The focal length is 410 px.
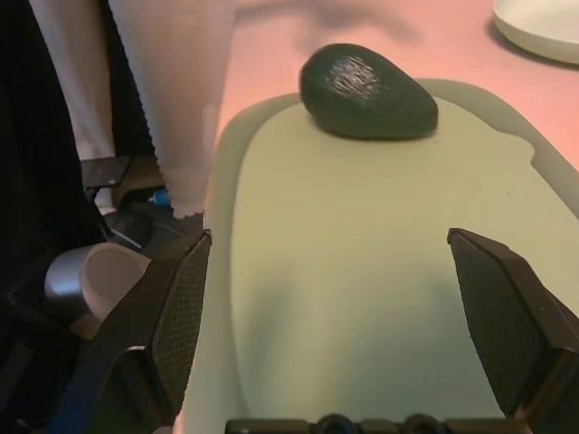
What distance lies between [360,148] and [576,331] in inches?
7.44

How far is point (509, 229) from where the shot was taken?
19.6 centimetres

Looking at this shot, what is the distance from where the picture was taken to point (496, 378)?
91 mm

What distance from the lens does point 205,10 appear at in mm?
798

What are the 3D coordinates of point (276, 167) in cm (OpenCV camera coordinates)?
(-0.8, -3.0, 24.8)

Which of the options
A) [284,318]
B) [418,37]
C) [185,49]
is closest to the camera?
[284,318]

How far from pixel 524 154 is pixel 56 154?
0.558 metres

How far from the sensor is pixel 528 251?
0.610 ft

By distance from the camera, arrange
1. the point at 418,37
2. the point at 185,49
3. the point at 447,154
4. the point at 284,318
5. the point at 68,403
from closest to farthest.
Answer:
the point at 68,403, the point at 284,318, the point at 447,154, the point at 418,37, the point at 185,49

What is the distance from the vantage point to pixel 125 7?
781mm

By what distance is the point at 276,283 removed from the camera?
7.36 inches

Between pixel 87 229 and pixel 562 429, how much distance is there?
68.5 cm

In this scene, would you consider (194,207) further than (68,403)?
Yes

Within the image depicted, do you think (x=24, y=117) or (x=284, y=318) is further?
(x=24, y=117)

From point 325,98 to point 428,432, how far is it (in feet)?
0.706

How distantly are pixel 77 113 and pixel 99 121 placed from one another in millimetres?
48

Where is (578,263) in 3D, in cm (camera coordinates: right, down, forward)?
(13.0, 2.1, 17.9)

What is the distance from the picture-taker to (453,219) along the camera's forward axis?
0.204 m

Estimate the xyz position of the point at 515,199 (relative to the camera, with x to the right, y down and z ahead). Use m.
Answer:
(0.119, -0.009, 0.210)

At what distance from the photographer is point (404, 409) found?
143 mm

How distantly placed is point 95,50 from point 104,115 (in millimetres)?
144

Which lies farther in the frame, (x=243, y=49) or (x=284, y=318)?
(x=243, y=49)

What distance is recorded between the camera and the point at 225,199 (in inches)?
9.11
